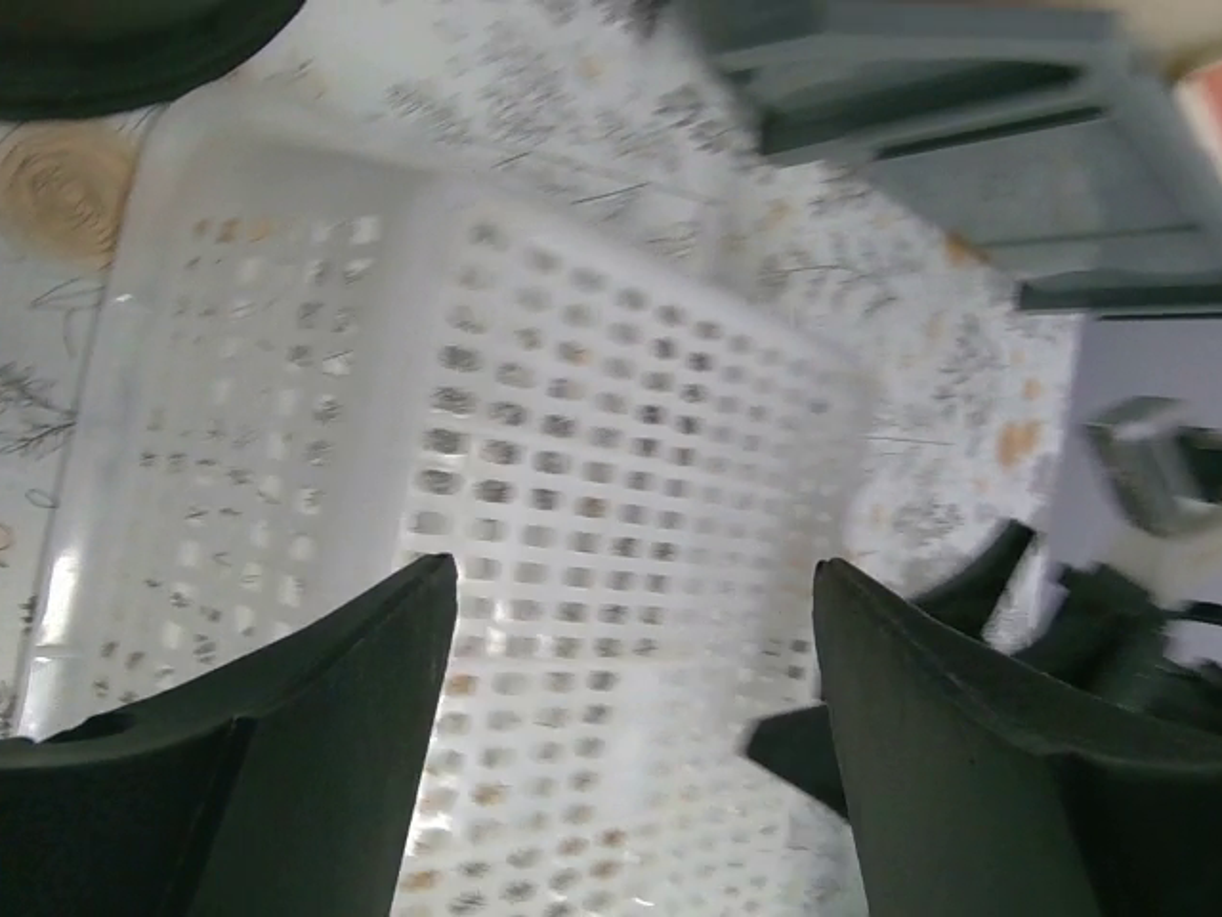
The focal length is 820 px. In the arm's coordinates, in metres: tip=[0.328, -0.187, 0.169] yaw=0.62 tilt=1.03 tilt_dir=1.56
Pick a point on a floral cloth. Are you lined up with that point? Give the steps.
Floral cloth: at (573, 96)
Going straight down, the gripper lands at: (456, 526)
Gap right in the picture ~ 0.114 m
Gap up in the picture ~ 0.145 m
Picture right, in the arm's axes = (cos(yaw), sin(yaw)) = (cos(0.62), sin(0.62)) = (0.814, 0.581)
Picture up, in the arm's axes = (-sin(yaw), cos(yaw)) = (-0.581, 0.814)
Move = gap right * picture right + gap up * picture up = 0.114 * (0.814, 0.581) + 0.145 * (-0.581, 0.814) = (0.009, 0.184) m
Target = tip + move = (0.328, -0.187) + (0.009, 0.184) = (0.337, -0.003) m
Length of the move = sqrt(0.009**2 + 0.184**2) = 0.184 m
Lined up (within 0.02 m)? 0.184 >= 0.02, so no
